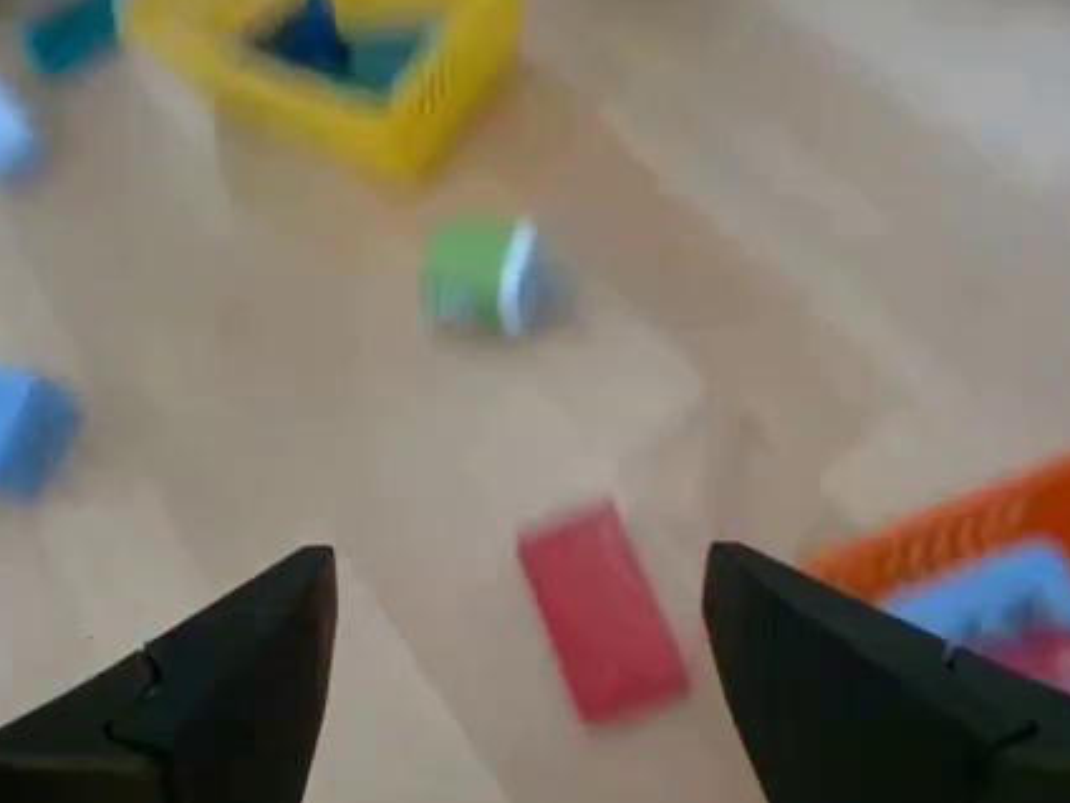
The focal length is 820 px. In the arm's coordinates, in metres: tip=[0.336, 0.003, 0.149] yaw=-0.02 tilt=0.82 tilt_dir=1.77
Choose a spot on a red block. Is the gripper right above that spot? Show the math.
Red block: pixel (604, 612)
Where the gripper would land: (607, 713)
Gap right in the picture ~ 0.001 m
Gap up in the picture ~ 0.029 m
Picture right, in the arm's axes = (cos(yaw), sin(yaw)) = (cos(-0.02), sin(-0.02)) = (1.000, -0.020)
Picture up, in the arm's axes = (-sin(yaw), cos(yaw)) = (0.020, 1.000)
Move = gap right * picture right + gap up * picture up = 0.001 * (1.000, -0.020) + 0.029 * (0.020, 1.000) = (0.002, 0.029) m
Target = tip + move = (0.336, 0.003) + (0.002, 0.029) = (0.338, 0.032) m
Distance to move = sqrt(0.002**2 + 0.029**2) = 0.029 m
Lined up (within 0.02 m)? 0.029 >= 0.02, so no
